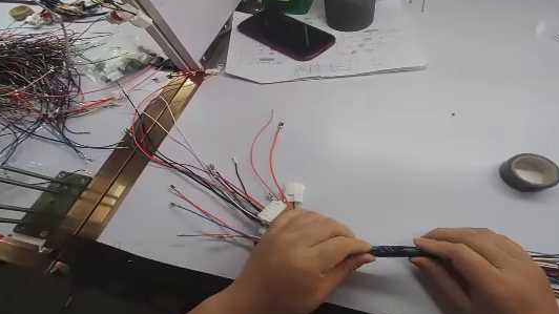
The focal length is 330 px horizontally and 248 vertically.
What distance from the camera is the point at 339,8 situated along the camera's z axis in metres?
0.49

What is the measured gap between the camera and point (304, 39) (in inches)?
24.35

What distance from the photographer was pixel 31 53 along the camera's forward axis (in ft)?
1.81

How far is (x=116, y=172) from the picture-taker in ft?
1.50

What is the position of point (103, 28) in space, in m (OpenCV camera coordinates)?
(-0.323, -0.315, 0.582)

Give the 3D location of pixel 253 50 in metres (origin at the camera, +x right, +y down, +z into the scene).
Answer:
(-0.042, -0.231, 0.512)

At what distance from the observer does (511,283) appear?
0.26 m

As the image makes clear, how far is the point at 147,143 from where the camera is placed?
464 millimetres

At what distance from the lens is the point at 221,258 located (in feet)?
1.25

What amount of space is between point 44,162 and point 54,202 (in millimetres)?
78

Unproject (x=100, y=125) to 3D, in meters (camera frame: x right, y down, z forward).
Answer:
(-0.261, -0.064, 0.495)

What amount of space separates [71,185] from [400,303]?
0.42 meters

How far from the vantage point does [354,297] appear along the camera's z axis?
1.157 ft

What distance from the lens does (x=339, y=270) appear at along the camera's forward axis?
0.983 feet
